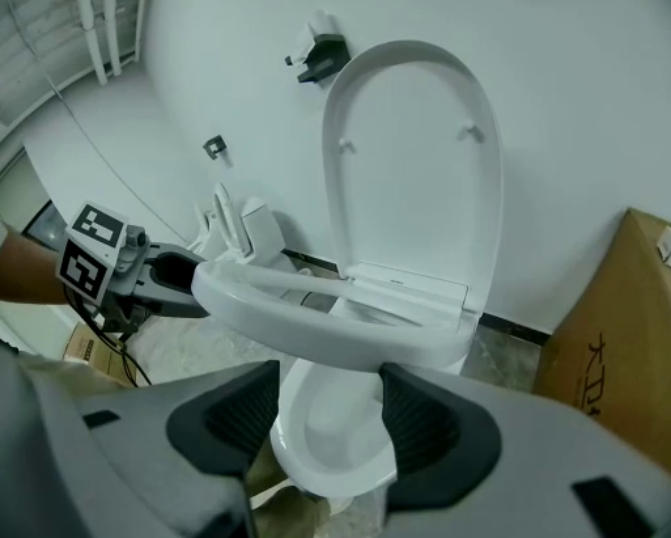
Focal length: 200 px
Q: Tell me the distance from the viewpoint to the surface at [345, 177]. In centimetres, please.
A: 46.8 cm
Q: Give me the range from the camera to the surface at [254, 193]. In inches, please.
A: 53.9 in
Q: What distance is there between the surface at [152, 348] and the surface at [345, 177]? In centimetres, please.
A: 224.0 cm
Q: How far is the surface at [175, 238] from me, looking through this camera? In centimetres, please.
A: 194.7 cm
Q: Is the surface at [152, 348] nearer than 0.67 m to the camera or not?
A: No
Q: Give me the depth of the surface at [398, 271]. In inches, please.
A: 20.7 in
